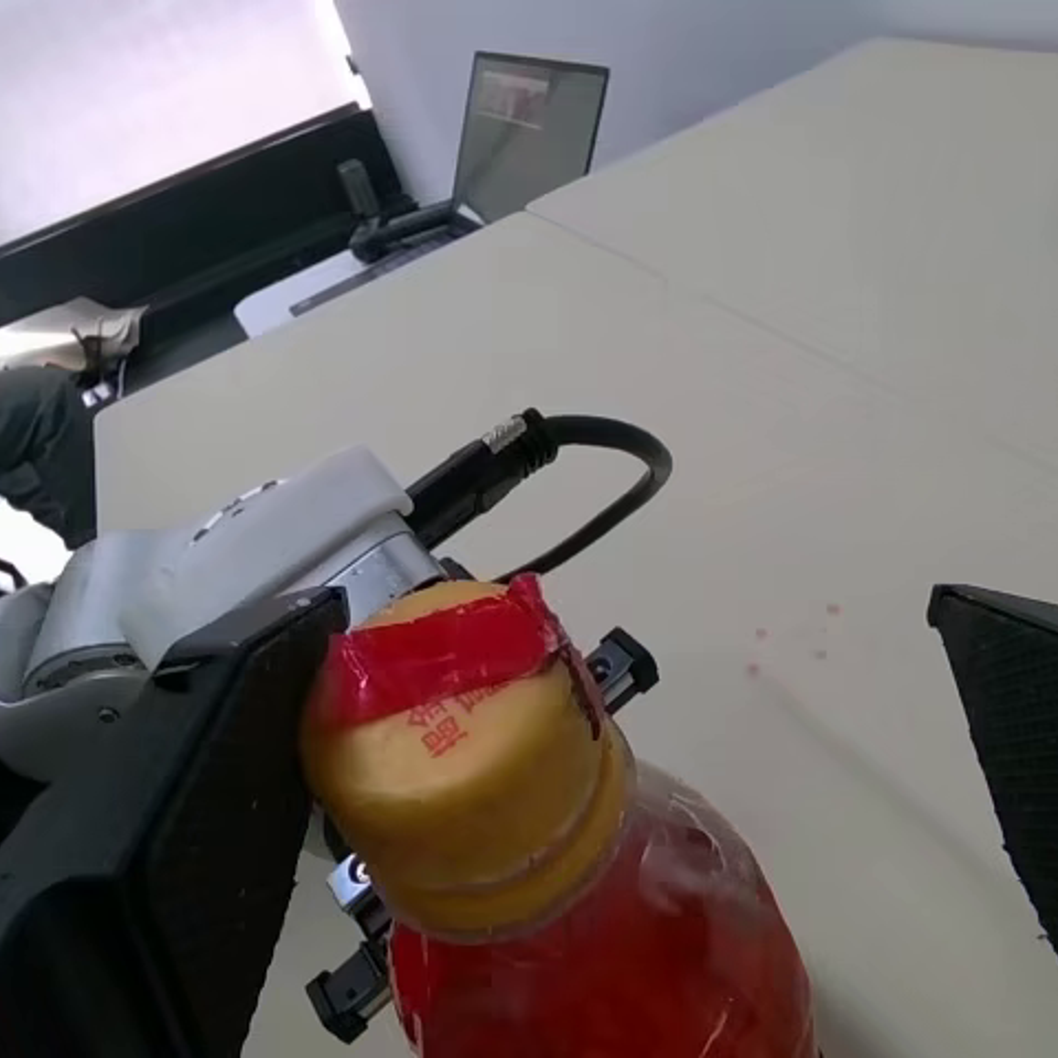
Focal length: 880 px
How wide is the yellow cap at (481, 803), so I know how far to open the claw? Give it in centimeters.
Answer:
Approximately 3.0 cm.
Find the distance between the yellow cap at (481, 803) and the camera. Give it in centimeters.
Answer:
7.9 cm from the camera.
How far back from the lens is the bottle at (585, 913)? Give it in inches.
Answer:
Close to 3.7 in.
